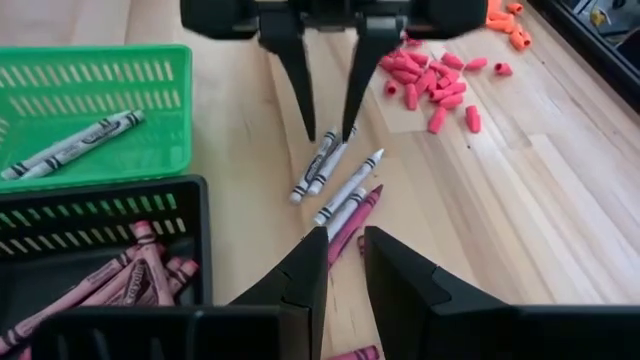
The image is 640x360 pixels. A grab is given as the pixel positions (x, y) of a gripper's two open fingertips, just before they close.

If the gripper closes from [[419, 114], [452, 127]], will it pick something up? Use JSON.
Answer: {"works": true}

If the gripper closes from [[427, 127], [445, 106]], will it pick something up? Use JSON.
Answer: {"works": false, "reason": "slips"}

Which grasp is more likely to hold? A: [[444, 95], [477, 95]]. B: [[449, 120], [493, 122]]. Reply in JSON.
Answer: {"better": "B", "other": "misses"}

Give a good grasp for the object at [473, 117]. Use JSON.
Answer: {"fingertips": [[456, 119], [485, 120]]}

